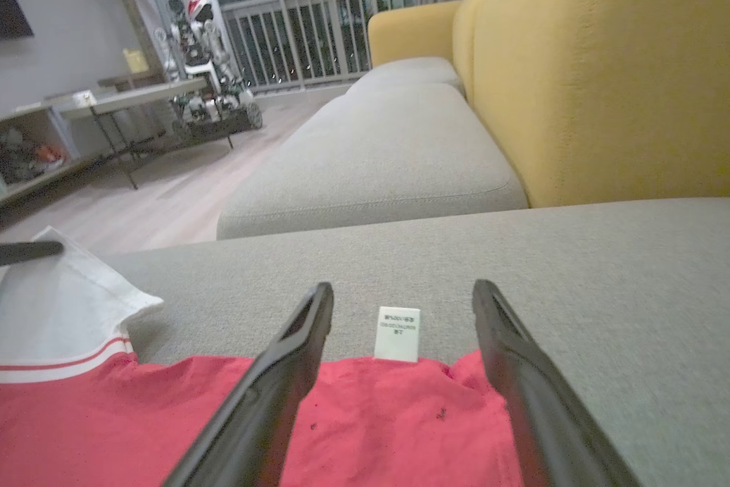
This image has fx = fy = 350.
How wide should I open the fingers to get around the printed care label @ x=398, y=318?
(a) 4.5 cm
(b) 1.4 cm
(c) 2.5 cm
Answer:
c
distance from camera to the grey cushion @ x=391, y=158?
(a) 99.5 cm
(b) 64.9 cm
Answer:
b
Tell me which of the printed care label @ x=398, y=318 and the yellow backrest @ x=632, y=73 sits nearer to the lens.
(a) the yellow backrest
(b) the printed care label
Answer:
b
